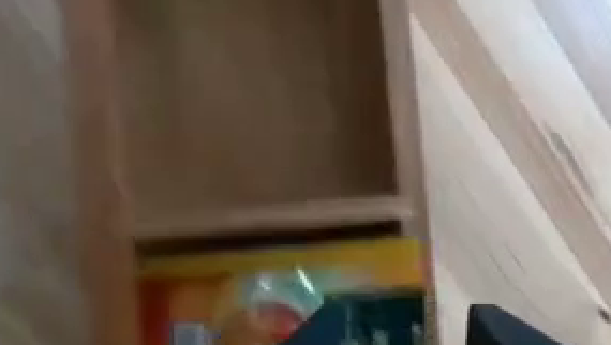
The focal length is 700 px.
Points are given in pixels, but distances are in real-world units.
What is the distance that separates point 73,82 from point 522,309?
0.160m

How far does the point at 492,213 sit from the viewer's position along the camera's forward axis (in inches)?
9.24

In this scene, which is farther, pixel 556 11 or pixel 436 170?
pixel 556 11

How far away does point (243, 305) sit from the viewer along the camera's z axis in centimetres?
16.3

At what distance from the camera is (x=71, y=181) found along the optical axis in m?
0.190

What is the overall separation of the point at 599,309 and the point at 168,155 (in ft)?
0.537

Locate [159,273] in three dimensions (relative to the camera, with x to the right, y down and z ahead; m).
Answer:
(-0.033, 0.023, 0.162)

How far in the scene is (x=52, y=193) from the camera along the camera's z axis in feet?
0.618

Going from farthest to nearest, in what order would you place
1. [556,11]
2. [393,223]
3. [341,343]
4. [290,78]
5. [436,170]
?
1. [556,11]
2. [436,170]
3. [290,78]
4. [393,223]
5. [341,343]

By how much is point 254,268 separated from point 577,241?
0.138 metres

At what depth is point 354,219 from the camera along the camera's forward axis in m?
0.167

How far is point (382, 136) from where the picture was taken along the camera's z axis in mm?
180

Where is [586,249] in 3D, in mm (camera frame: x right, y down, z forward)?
(103, 28, 248)

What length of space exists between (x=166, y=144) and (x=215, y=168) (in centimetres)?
1.5

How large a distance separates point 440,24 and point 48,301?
0.148 metres

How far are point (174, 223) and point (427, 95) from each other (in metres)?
0.108

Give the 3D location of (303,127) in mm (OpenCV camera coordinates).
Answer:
(0, -13, 208)

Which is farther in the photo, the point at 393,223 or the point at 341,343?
the point at 393,223

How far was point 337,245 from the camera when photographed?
0.169m

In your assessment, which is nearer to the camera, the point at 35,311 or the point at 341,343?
the point at 341,343

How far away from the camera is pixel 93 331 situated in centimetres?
18.9

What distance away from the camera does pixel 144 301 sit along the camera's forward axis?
6.30 inches

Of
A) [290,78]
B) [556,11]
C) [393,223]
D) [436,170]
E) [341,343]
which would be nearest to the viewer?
[341,343]
